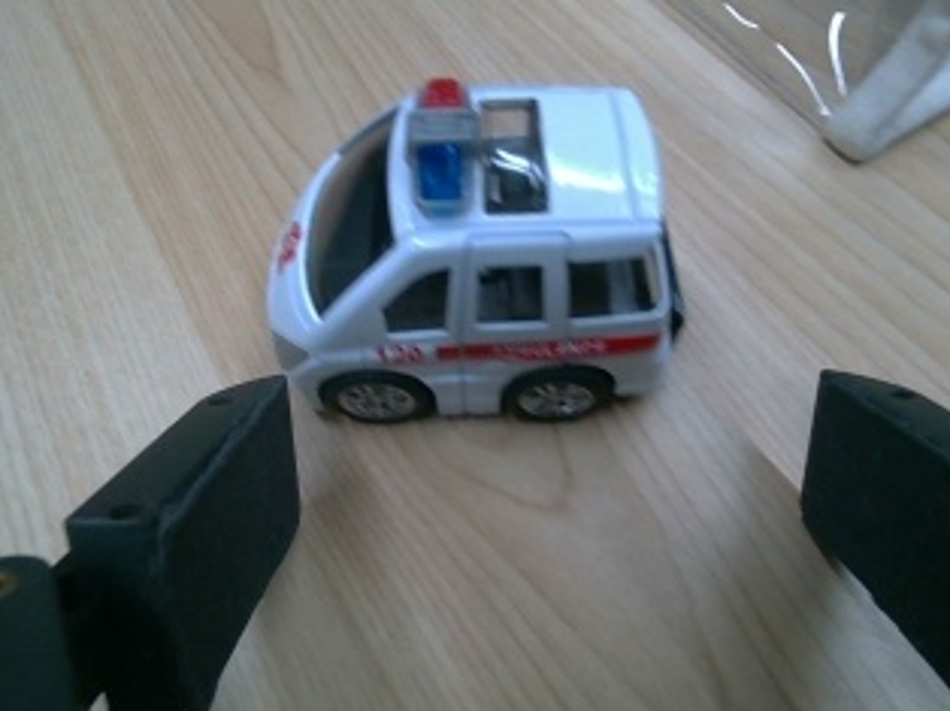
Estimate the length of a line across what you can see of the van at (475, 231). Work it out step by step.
Physical size ≈ 5.0 cm
Edge pixels: (475, 86), (475, 416)
Apparent size = 416 - 86 = 330 px
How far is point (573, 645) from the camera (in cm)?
9.4
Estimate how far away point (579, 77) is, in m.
0.153
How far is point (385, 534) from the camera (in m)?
0.102
